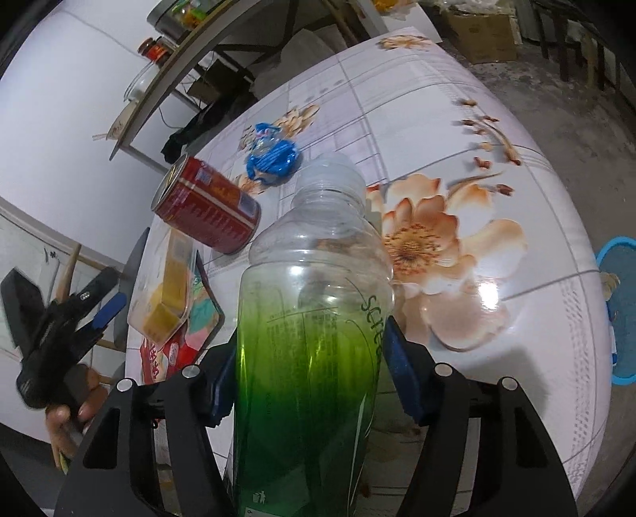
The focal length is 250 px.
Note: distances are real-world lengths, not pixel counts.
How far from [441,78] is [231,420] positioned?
35.8cm

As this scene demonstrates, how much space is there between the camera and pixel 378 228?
0.150 m

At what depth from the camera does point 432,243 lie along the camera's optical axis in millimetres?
125

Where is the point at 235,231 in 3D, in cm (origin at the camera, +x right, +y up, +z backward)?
(-7.1, 2.8, -20.9)

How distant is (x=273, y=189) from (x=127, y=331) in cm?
76.6

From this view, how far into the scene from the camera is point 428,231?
12.8 cm

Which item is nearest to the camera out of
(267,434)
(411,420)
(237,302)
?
(267,434)

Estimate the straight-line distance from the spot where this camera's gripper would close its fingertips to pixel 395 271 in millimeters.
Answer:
55

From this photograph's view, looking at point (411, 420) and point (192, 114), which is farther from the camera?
point (192, 114)

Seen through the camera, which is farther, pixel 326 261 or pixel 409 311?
pixel 409 311

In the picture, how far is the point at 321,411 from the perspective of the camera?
72mm

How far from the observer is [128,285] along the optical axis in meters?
0.724

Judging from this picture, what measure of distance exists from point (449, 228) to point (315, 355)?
100 mm

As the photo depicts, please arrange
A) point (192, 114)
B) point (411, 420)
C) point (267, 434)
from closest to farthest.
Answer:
point (267, 434)
point (411, 420)
point (192, 114)

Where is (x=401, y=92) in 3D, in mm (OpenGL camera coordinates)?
(84, 166, -185)

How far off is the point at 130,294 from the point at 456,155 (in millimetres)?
931

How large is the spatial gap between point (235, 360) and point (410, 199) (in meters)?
0.132

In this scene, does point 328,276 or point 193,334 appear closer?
point 328,276

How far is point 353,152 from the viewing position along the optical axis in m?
0.191

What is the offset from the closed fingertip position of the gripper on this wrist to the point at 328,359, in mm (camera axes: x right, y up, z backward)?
(4, 4, 51)

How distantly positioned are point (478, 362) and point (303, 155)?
0.747 ft

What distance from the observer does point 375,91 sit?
207 mm

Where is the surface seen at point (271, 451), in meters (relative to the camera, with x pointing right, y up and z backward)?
(-0.015, -0.066, -0.066)

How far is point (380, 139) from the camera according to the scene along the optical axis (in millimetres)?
177

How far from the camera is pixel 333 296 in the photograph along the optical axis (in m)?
0.085

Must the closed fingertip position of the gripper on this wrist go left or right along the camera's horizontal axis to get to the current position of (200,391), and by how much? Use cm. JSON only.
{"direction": "left", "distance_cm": 3.9}

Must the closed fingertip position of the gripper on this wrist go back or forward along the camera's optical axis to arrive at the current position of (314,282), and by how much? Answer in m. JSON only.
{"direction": "back", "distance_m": 0.044}
